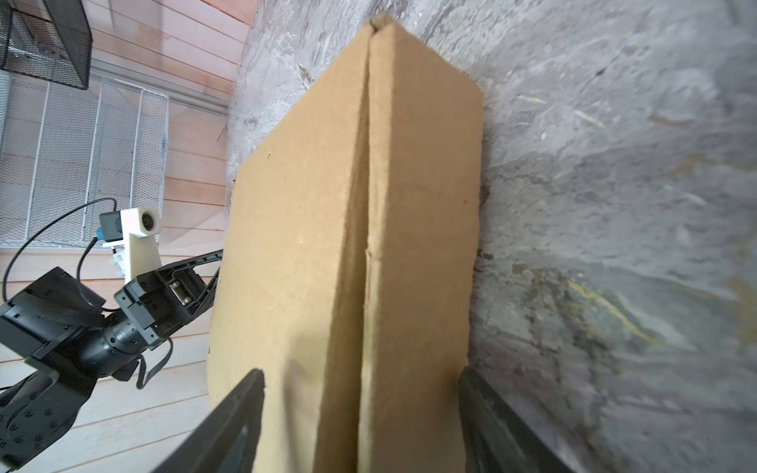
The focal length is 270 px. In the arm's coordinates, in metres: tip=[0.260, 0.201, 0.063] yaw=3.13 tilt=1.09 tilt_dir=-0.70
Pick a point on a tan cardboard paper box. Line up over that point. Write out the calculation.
Tan cardboard paper box: pixel (353, 222)
Where the gripper would land: (356, 382)
Gap right in the picture ≈ 0.016 m
Gap up in the picture ≈ 0.050 m
Picture right, in the arm's axes = (cos(yaw), sin(yaw)) = (cos(3.13), sin(3.13)) = (-1.000, 0.012)
Picture up, in the arm's axes = (-sin(yaw), cos(yaw)) = (-0.012, -1.000)
Move = gap right * picture right + gap up * picture up = 0.016 * (-1.000, 0.012) + 0.050 * (-0.012, -1.000) = (-0.017, -0.050) m
New position = tip + move = (0.260, 0.201) + (-0.017, -0.050) = (0.243, 0.151) m
Length of the move = sqrt((-0.017)^2 + (-0.050)^2) = 0.053 m
Lined up before the move (within 0.02 m)? 0.053 >= 0.02, so no
